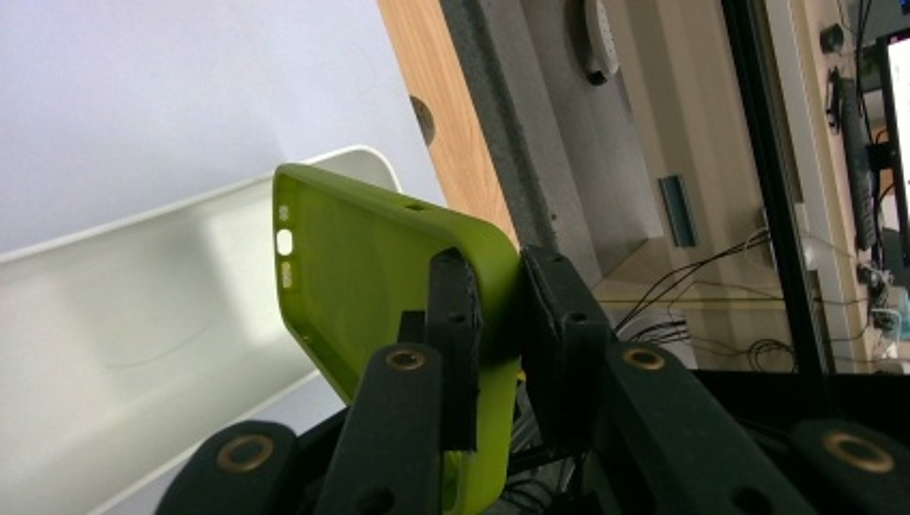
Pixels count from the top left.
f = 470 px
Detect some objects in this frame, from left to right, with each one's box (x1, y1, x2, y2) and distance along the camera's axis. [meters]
white plastic tray: [0, 148, 399, 513]; 0.246 m
black cable: [747, 339, 796, 371]; 1.288 m

